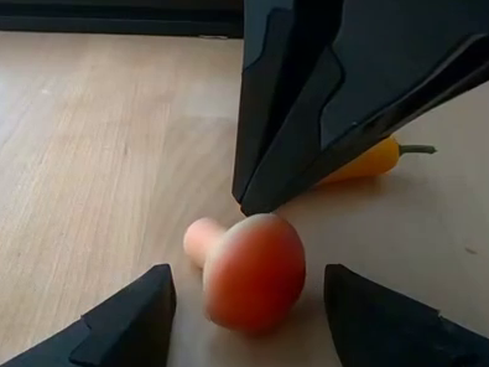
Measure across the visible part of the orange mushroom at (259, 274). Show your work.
Real size ≈ 2.3 cm
Opposite edges: (203, 279), (304, 271)
Size in pixels = √((304 - 203)² + (279 - 271)²) = 101 px
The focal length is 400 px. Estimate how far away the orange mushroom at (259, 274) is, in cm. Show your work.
Depth = focal length · real size / size in pixels = 400 · 2.3 / 101 = 9.1 cm
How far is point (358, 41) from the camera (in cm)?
6.4
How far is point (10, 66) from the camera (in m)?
0.181
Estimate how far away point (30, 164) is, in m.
0.141
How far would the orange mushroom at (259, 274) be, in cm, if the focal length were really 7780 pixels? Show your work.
Depth = focal length · real size / size in pixels = 7780 · 2.3 / 101 = 177.2 cm
